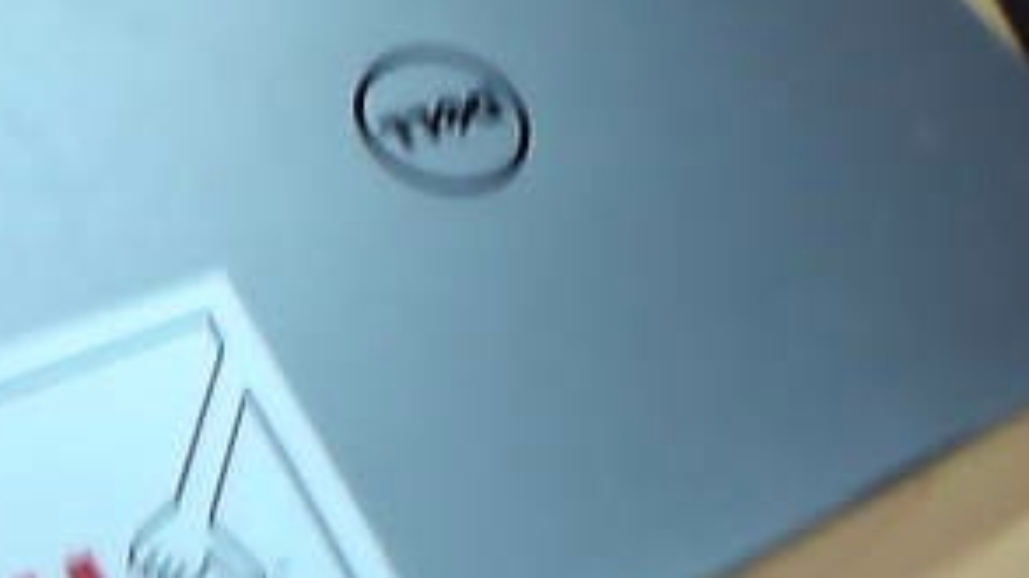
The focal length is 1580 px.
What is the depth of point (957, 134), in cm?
39.2
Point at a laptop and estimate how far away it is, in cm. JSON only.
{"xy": [362, 222], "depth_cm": 32.6}
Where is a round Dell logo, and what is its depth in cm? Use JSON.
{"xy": [439, 110], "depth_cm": 35.1}
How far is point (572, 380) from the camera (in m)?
0.315
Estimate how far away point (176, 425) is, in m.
0.285
